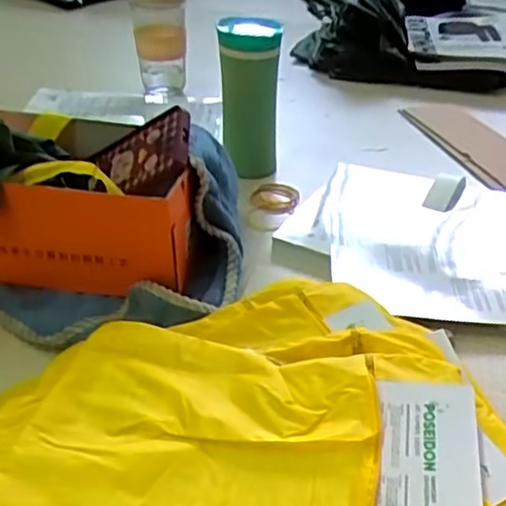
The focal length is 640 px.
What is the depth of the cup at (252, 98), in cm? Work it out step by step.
Endpoints: (248, 17), (248, 180)
Physical size ~ 20.0 cm
Size in the image = 180 - 17 = 163 px
Depth = focal length * physical size / size in the image = 640 * 20.0 / 163 = 78.5 cm
